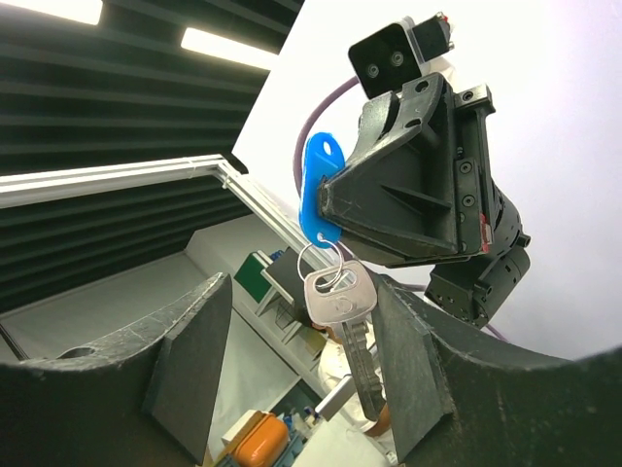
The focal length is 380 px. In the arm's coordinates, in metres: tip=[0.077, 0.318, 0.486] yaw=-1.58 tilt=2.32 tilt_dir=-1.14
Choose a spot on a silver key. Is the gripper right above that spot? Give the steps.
Silver key: at (346, 321)
Where the gripper would land: (313, 292)
Offset right in the picture ≈ 0.000 m
Offset up in the picture ≈ -0.005 m
Picture right, in the arm's axes = (cos(yaw), sin(yaw)) = (cos(-1.58), sin(-1.58)) = (-0.009, -1.000)
Picture up, in the arm's axes = (-sin(yaw), cos(yaw)) = (1.000, -0.009)
Move = offset right × picture right + offset up × picture up = 0.000 × (-0.009, -1.000) + (-0.005) × (1.000, -0.009) = (-0.005, 0.000) m
New position = tip + move = (0.077, 0.318) + (-0.005, 0.000) = (0.072, 0.318) m
Distance to move = √((-0.005)² + 0.000²) = 0.005 m
Lined up (within 0.02 m)? 0.005 < 0.02, so yes
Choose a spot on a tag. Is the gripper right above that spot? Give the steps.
Tag: at (318, 188)
Where the gripper would land: (313, 292)
Offset right in the picture ≈ 0.029 m
Offset up in the picture ≈ -0.010 m (as if seen from straight overhead; perspective puts the point's pixel above the landing spot)
Picture right, in the arm's axes = (cos(yaw), sin(yaw)) = (cos(-1.58), sin(-1.58)) = (-0.009, -1.000)
Picture up, in the arm's axes = (-sin(yaw), cos(yaw)) = (1.000, -0.009)
Move = offset right × picture right + offset up × picture up = 0.029 × (-0.009, -1.000) + (-0.010) × (1.000, -0.009) = (-0.010, -0.029) m
New position = tip + move = (0.077, 0.318) + (-0.010, -0.029) = (0.067, 0.289) m
Distance to move = √((-0.010)² + (-0.029)²) = 0.031 m
Lined up (within 0.02 m)? 0.031 ≥ 0.02, so no
